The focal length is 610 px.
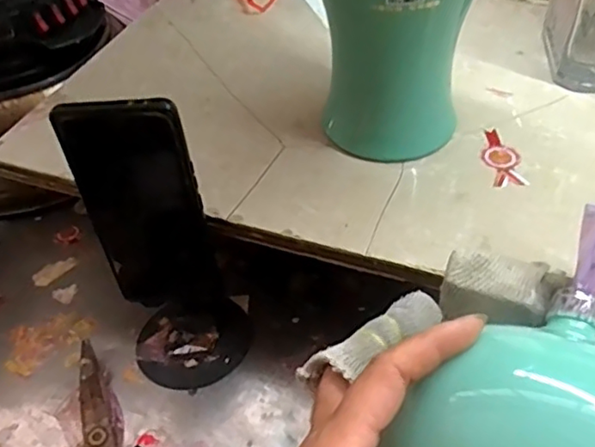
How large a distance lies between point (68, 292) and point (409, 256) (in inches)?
12.80

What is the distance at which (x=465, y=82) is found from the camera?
1.646ft

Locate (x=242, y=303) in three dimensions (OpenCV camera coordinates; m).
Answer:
(-0.047, 0.068, 0.516)

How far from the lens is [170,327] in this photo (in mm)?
499

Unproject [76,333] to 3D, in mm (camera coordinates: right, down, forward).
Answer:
(-186, 93, 514)

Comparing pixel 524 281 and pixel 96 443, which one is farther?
pixel 96 443

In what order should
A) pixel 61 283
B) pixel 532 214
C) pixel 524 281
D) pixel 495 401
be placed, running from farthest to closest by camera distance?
pixel 61 283 > pixel 532 214 > pixel 524 281 > pixel 495 401

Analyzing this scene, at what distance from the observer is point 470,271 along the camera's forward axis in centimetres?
33.3

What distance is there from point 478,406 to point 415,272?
132 millimetres

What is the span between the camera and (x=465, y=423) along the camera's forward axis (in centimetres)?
25.3

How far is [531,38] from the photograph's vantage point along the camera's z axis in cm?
54.6

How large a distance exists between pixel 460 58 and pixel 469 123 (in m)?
0.09

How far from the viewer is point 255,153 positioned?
0.46 m

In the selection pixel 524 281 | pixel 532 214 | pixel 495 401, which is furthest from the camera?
pixel 532 214

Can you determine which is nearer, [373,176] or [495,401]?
[495,401]

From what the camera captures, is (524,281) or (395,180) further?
(395,180)

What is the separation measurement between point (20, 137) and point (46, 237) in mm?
139

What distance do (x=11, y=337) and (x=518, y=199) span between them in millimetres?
422

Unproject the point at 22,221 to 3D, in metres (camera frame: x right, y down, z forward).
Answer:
(-0.282, -0.002, 0.624)

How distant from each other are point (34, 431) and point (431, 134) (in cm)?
36.4

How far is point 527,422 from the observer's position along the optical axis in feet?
0.83

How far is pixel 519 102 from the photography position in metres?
0.49

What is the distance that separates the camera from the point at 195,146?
46.8cm
